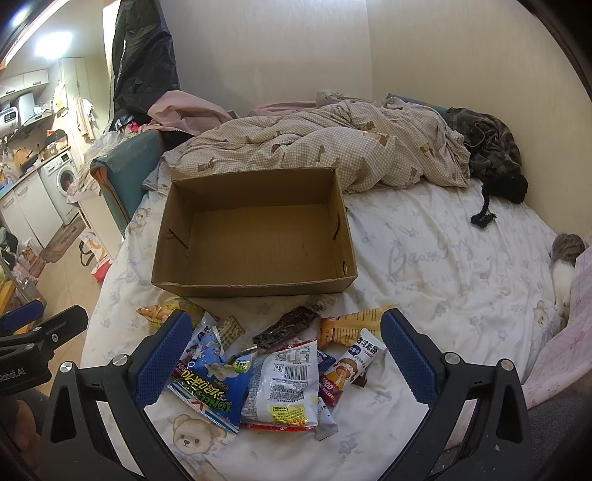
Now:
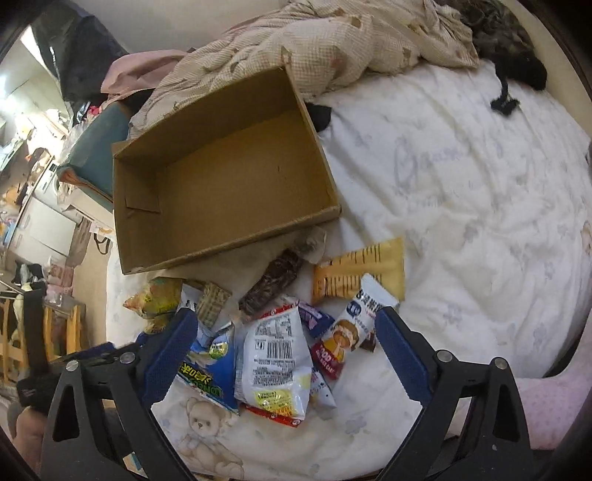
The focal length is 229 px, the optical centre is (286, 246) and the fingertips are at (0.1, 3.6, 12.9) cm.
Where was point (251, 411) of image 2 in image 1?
[253, 428]
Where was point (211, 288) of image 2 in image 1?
[231, 321]
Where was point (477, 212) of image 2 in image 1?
[446, 296]
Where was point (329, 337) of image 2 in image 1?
[331, 371]
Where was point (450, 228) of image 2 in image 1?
[425, 305]
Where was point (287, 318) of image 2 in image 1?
[307, 348]
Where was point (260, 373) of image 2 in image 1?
[277, 390]
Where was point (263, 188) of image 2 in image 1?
[288, 256]
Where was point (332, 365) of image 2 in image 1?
[333, 392]
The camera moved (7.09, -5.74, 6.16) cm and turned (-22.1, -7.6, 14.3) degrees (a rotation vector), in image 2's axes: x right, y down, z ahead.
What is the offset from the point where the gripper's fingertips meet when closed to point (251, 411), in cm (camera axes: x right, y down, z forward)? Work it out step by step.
Match in image 1: (253, 428)
Lens distortion: too large to triangulate
Depth by eye: about 20.4 cm
Right of the camera: about -4.0 cm
Down from the camera: about 18.5 cm
Offset = (right, down, depth) - fingertips = (-4.0, 18.5, 20.4) - (0.1, 3.6, 12.9) = (-4.1, 14.9, 7.5) cm
Is that point where the fingertips would close? no
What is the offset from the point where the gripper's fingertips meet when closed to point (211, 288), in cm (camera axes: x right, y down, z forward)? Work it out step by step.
Match in image 1: (231, 321)
Lens distortion: small
With the camera's turn undone = (231, 321) rotated by (22.1, 7.6, -14.3) degrees = (273, 237)
Parallax in x = 273 - 211 = 62 px
Pixels from centre = 273 - 286 = -13 px
Depth = (focal length * move right - pixels from centre * move ahead) / parallax = (229 * 7.09 - (-13) * 6.16) / 62 = (1623.61 - (-80.08)) / 62 = 1703.69 / 62 = 27.5 cm
Right of the camera: about -9.5 cm
Down from the camera: about 5.4 cm
Offset = (right, down, depth) - fingertips = (-9.5, 5.4, 27.5) - (0.1, 3.6, 12.9) = (-9.6, 1.8, 14.6) cm
Is that point where the fingertips would close? no
